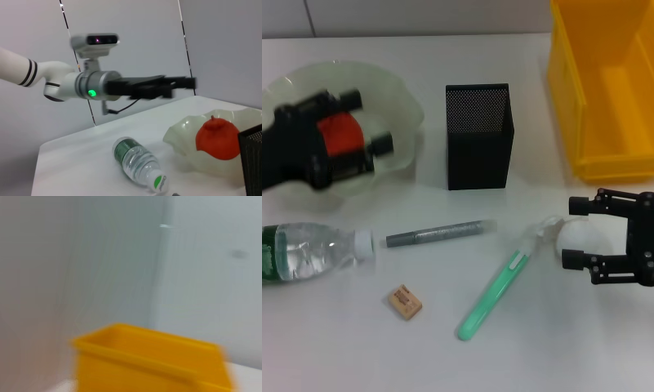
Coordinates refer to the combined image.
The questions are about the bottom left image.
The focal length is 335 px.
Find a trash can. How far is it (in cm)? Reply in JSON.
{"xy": [148, 362], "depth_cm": 43.3}
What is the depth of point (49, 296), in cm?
55.4
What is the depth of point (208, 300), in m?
0.882
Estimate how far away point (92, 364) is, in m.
0.476
